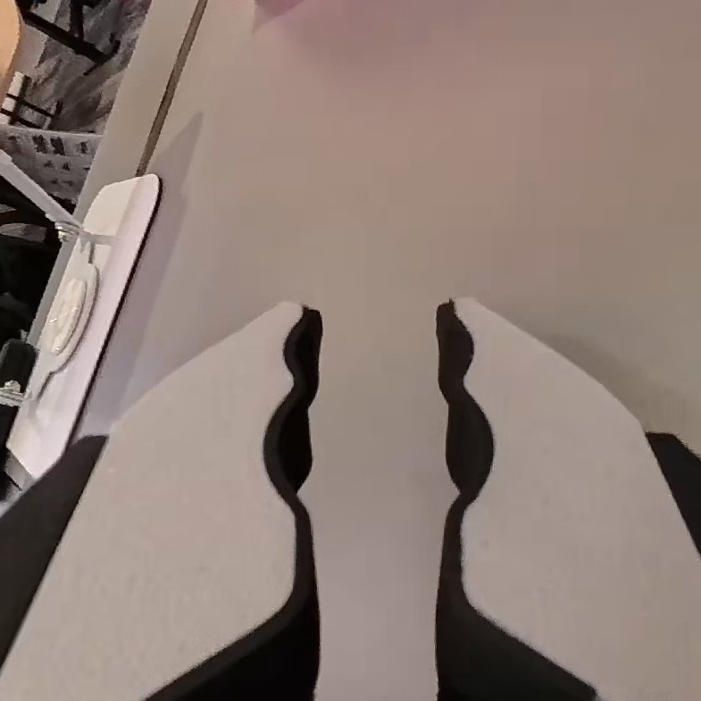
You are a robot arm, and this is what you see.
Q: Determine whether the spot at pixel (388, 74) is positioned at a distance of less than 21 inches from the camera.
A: yep
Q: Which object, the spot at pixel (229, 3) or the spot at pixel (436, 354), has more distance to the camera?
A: the spot at pixel (229, 3)
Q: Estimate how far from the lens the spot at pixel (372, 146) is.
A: 11.8 inches
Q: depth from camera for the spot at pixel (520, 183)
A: 8.7 inches
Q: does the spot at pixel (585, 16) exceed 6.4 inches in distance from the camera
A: yep
